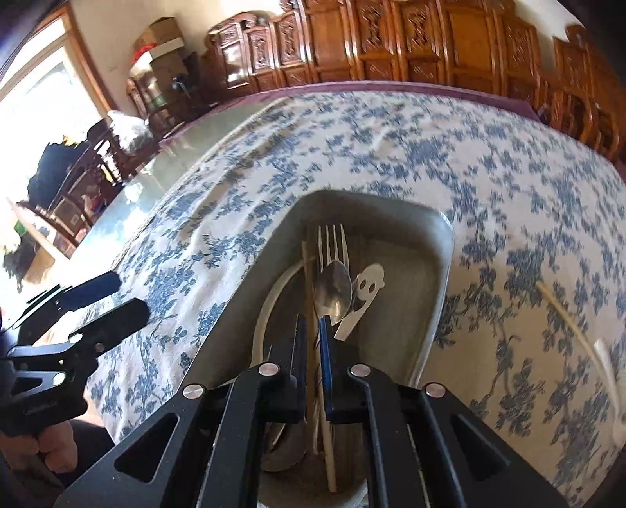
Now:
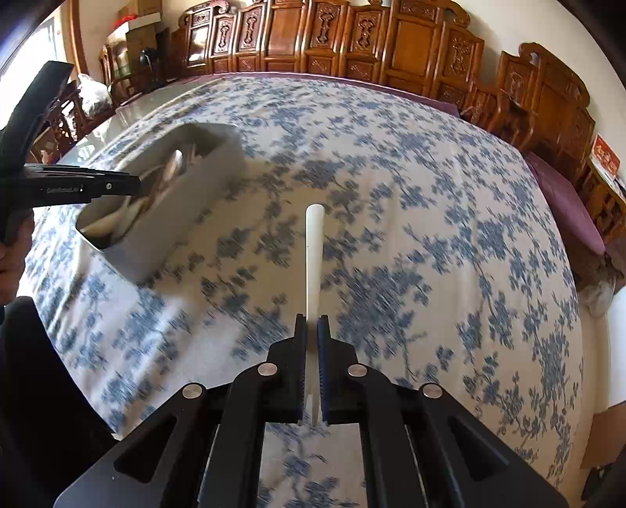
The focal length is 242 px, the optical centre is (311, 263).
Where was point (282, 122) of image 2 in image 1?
[433, 170]
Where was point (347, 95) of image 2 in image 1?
[463, 115]
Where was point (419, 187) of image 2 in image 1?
[597, 273]
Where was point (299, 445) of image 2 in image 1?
out of view
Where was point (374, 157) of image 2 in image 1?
[557, 232]
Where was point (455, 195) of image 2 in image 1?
[615, 272]
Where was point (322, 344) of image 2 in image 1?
on the gripper
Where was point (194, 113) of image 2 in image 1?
[281, 149]
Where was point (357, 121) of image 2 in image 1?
[507, 164]
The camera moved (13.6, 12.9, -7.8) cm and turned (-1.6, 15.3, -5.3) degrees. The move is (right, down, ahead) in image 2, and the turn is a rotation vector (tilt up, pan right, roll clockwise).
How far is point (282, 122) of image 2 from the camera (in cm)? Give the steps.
Same point in image 1: (433, 170)
Lens distortion: too large to triangulate
Depth ≈ 35.3 cm
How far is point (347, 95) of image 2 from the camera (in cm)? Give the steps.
Same point in image 1: (463, 115)
Lens distortion: too large to triangulate
Depth ≈ 46.4 cm
